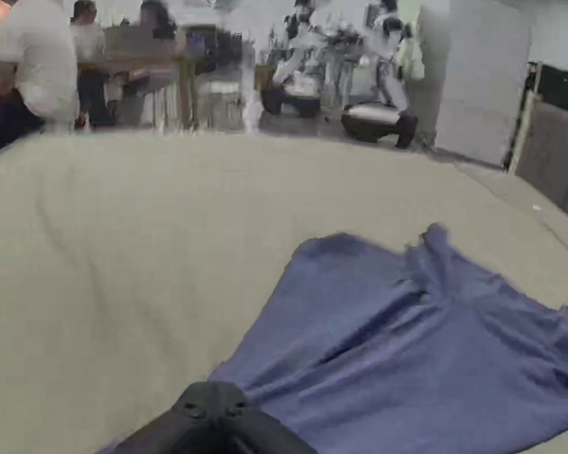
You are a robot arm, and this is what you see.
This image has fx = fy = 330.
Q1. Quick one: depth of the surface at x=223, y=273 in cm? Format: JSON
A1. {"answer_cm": 42.0}

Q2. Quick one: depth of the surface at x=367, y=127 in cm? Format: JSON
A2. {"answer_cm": 293.1}

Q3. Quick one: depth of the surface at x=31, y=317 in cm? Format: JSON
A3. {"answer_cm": 28.8}

